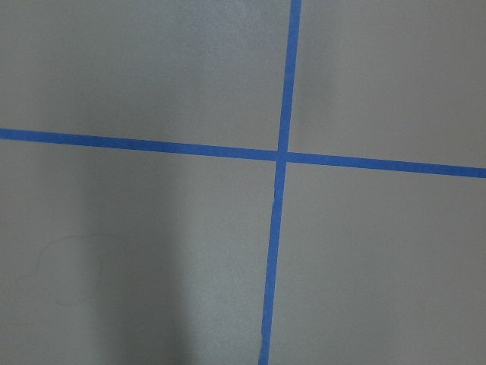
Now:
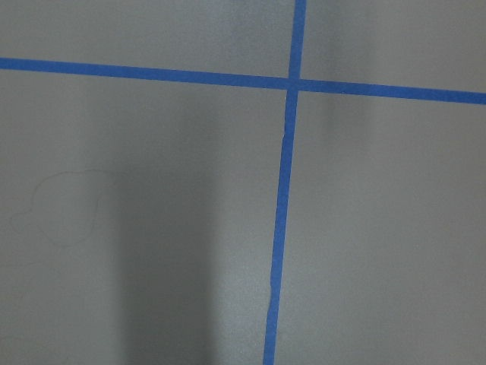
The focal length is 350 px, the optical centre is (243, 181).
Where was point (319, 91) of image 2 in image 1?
[304, 163]
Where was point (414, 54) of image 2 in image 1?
[386, 131]
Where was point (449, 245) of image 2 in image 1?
[414, 294]
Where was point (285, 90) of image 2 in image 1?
[274, 162]
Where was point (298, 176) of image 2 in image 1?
[286, 237]
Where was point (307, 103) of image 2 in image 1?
[295, 174]
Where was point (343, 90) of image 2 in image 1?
[325, 162]
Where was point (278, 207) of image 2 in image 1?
[268, 265]
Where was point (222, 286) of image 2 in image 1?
[218, 337]
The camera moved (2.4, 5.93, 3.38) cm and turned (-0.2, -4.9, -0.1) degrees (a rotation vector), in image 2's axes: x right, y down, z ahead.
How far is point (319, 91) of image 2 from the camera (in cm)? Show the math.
Same point in image 1: (304, 163)
Lens distortion: small
With the camera's turn undone = (304, 163) rotated by (0.2, 4.9, 0.1) degrees = (335, 162)
Shift in y = 162 − 91 = 71 px
Pixels from centre = 162 − 181 = -19 px
Depth = (focal length × move down − pixels from centre × move ahead) / shift = (350 × 5.93 − (-19) × 3.38) / 71 = (2075.5 − (-64.22)) / 71 = 2139.72 / 71 = 30.1 cm
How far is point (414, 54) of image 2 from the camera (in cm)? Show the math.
Same point in image 1: (386, 131)
Lens distortion: small
With the camera's turn undone = (386, 131) rotated by (0.2, 4.9, 0.1) degrees = (422, 128)
Shift in y = 128 − 54 = 74 px
Pixels from centre = 128 − 181 = -53 px
Depth = (focal length × move down − pixels from centre × move ahead) / shift = (350 × 5.93 − (-53) × 3.38) / 74 = (2075.5 − (-179.14)) / 74 = 2254.64 / 74 = 30.5 cm
